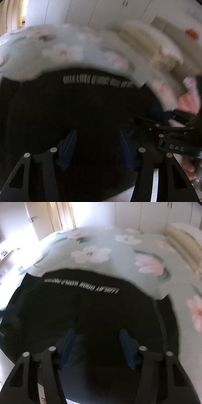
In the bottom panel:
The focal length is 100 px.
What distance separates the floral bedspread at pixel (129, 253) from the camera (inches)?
Roughly 15.2 inches
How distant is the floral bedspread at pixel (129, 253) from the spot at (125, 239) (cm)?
Roughly 19.2 centimeters
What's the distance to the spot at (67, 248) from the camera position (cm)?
Roughly 45.4 centimeters
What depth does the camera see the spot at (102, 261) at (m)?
Roughly 0.355 meters
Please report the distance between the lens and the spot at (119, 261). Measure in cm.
Roughly 35.1 centimeters
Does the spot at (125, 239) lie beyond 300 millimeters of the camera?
Yes
